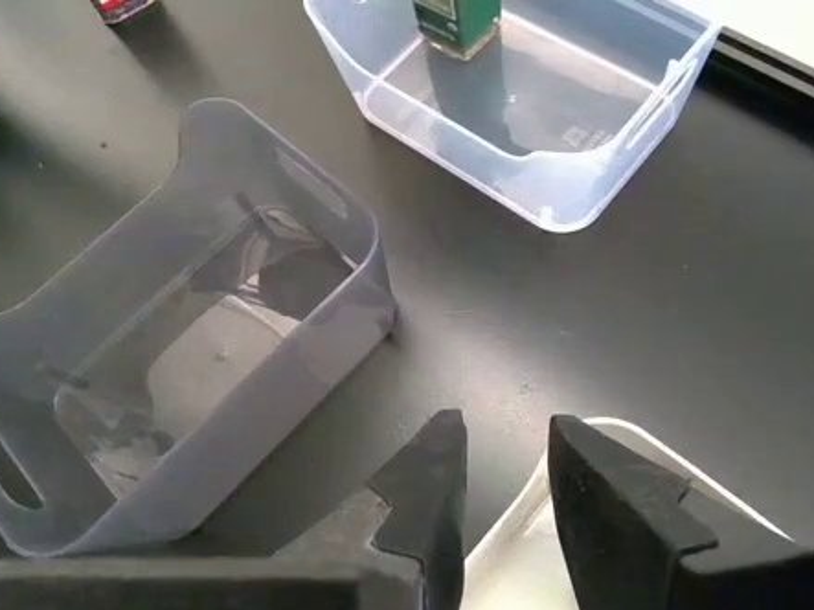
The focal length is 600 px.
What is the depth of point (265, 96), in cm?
41.9
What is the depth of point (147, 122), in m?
0.423
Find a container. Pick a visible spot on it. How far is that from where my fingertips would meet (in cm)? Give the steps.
Where the fingertips would meet: pixel (508, 440), depth ≈ 10.9 cm
Container: pixel (146, 375), depth ≈ 34.2 cm
Forward = object depth − fingertip depth = 34.2 − 10.9 = 23.3 cm
Right of the fingertips ≈ -18.5 cm
Down from the fingertips ≈ 0.3 cm
Distance = √(forward² + right² + down²) = √(23.3² + (-18.5)² + 0.3²) = 29.8 cm
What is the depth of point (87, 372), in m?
0.345
